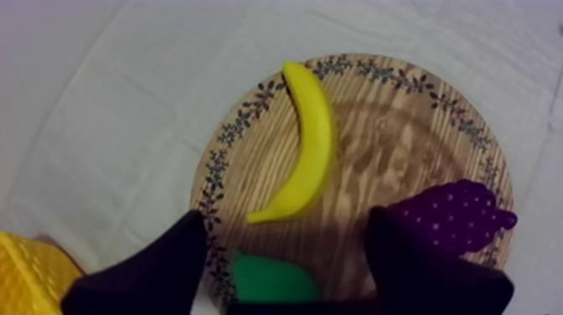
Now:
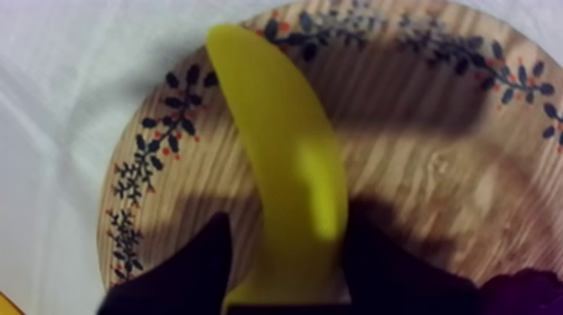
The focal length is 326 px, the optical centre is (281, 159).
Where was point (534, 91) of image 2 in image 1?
[423, 87]
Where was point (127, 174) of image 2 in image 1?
[229, 129]
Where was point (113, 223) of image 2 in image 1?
[212, 158]
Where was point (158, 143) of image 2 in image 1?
[250, 114]
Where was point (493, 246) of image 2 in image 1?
[419, 168]
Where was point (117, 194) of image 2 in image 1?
[219, 141]
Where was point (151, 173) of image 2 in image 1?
[242, 129]
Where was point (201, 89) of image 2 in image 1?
[274, 90]
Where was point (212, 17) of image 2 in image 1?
[277, 63]
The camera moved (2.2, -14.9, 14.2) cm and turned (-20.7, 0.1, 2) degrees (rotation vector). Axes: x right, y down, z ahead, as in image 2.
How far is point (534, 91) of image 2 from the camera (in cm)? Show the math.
Same point in image 1: (423, 87)
Lens distortion: too large to triangulate
Depth by eye ≈ 11.6 cm
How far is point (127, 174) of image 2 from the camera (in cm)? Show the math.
Same point in image 1: (229, 129)
Lens distortion: too large to triangulate
Depth by eye ≈ 15.1 cm
